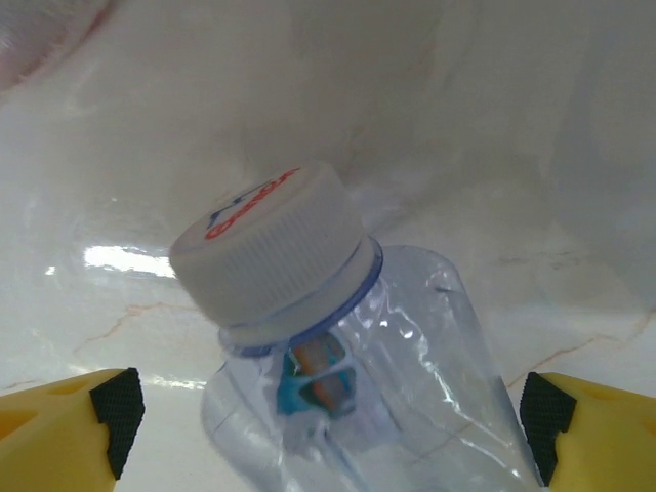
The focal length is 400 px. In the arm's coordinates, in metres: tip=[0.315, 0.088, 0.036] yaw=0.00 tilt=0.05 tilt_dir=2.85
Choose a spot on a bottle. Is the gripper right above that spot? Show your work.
Bottle: at (383, 376)
Spot straight below the gripper: (335, 336)
Error right in the picture: about 0.013 m
Error up in the picture: about -0.006 m
Picture right, in the arm's axes = (cos(yaw), sin(yaw)) = (cos(0.00), sin(0.00)) = (1.000, 0.000)
Picture up, in the arm's axes = (-sin(yaw), cos(yaw)) = (0.000, 1.000)
Move = error right * picture right + error up * picture up = 0.013 * (1.000, 0.000) + (-0.006) * (0.000, 1.000) = (0.013, -0.006) m
Target = tip + move = (0.315, 0.088) + (0.013, -0.006) = (0.328, 0.082) m
Distance to move = sqrt(0.013^2 + (-0.006)^2) = 0.014 m
Lined up (within 0.02 m)? 0.014 < 0.02, so yes
